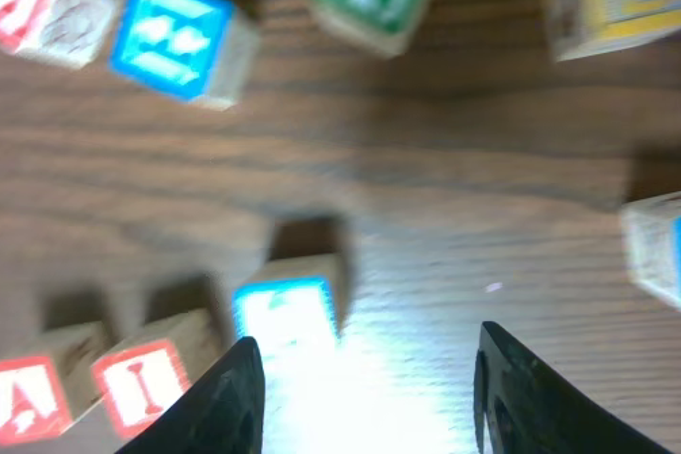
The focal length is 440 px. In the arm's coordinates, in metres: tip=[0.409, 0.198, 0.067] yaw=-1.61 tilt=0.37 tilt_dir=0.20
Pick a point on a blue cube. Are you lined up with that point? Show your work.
Blue cube: at (283, 321)
Where the gripper would land: (375, 285)
Offset right in the picture ≈ -0.027 m
Offset up in the picture ≈ -0.005 m
Picture right, in the arm's axes = (cos(yaw), sin(yaw)) = (cos(-1.61), sin(-1.61)) = (-0.039, -0.999)
Picture up, in the arm's axes = (-sin(yaw), cos(yaw)) = (0.999, -0.039)
Move = offset right × picture right + offset up × picture up = -0.027 × (-0.039, -0.999) + (-0.005) × (0.999, -0.039) = (-0.004, 0.027) m
New position = tip + move = (0.409, 0.198) + (-0.004, 0.027) = (0.405, 0.225) m
Length of the move = √((-0.004)² + 0.027²) = 0.027 m
Lined up (within 0.02 m)? 0.027 ≥ 0.02, so no
